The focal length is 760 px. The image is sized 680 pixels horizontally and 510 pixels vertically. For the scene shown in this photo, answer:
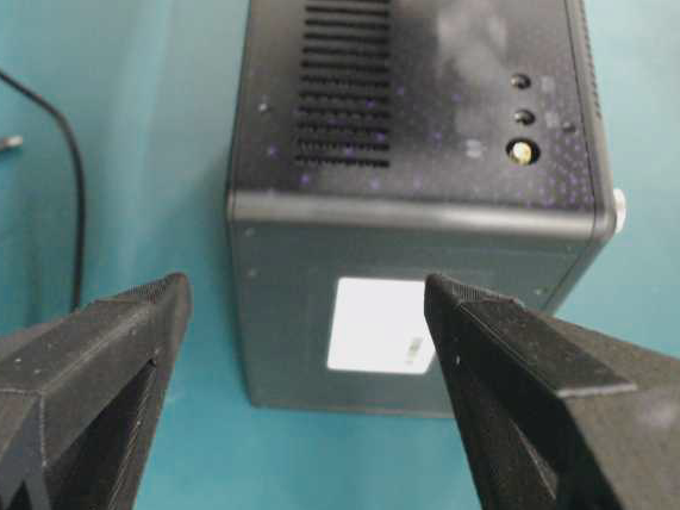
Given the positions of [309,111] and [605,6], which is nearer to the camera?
[309,111]

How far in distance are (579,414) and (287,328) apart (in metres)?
0.21

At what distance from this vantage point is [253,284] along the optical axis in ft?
0.87

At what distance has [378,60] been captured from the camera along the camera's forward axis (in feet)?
0.83

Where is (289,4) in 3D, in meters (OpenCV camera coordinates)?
(-0.017, -0.087, 0.263)

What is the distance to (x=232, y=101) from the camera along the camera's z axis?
0.50 m

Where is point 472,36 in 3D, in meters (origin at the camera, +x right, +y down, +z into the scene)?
(0.045, -0.075, 0.261)

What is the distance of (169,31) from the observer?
0.53m

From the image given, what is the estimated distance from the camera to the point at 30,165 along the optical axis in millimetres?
466

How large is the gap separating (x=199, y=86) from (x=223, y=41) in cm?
4.5

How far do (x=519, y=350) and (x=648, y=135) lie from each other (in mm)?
447

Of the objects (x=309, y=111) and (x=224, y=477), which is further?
(x=224, y=477)

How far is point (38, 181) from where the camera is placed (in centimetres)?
46.0

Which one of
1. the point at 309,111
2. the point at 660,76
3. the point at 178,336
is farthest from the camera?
the point at 660,76

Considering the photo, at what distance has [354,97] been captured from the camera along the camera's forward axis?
0.803 ft

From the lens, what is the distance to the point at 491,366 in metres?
0.13

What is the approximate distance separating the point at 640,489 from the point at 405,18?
0.682ft

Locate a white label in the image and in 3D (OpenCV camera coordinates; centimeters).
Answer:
(381, 325), at (1.6, 2.7, 29.1)
